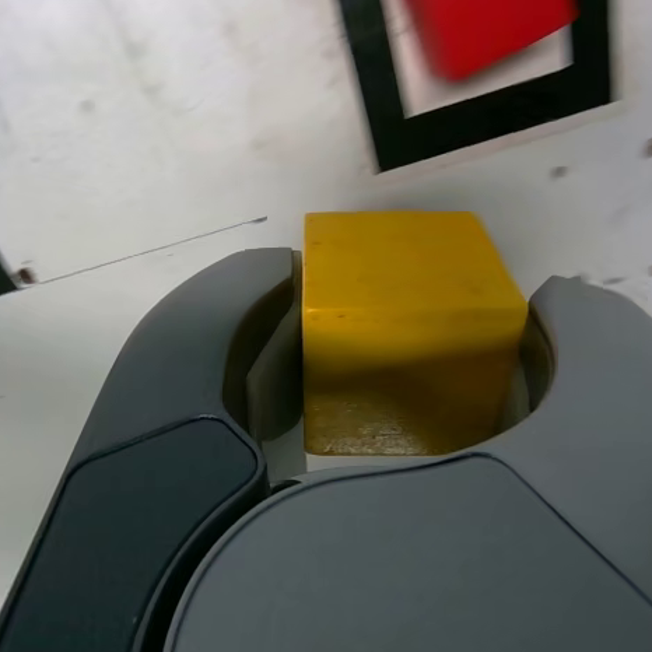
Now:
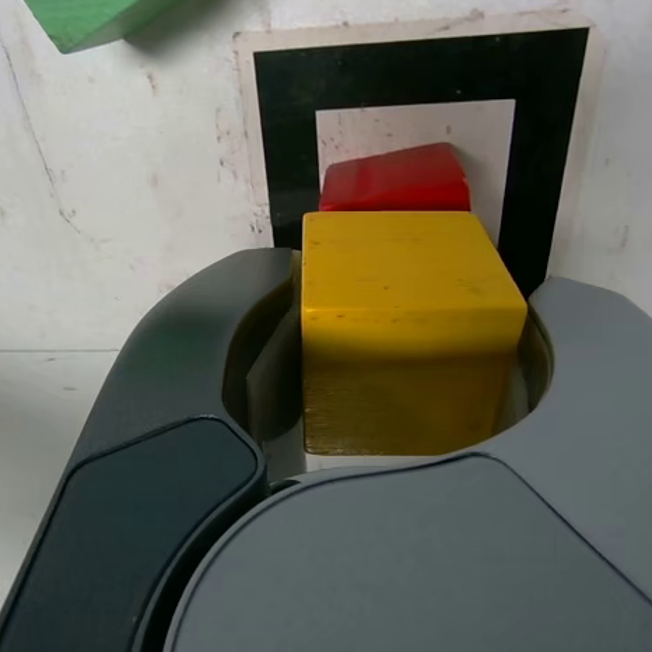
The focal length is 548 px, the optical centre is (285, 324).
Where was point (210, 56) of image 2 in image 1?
out of view
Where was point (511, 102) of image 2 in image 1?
out of view
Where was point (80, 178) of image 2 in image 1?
[159, 47]
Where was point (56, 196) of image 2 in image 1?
[139, 73]
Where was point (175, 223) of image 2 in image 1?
[253, 70]
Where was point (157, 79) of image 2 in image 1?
out of view
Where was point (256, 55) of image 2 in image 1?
out of view
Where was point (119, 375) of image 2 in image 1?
on the gripper
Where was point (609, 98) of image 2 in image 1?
out of view
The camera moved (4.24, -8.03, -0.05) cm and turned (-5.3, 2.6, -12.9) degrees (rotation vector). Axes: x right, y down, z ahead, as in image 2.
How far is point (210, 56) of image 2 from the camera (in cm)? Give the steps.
Same point in image 1: out of view, so can't triangulate
Estimated depth ≈ 16.7 cm
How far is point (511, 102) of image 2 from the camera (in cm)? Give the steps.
Same point in image 1: out of view, so can't triangulate
Estimated depth ≈ 16.6 cm
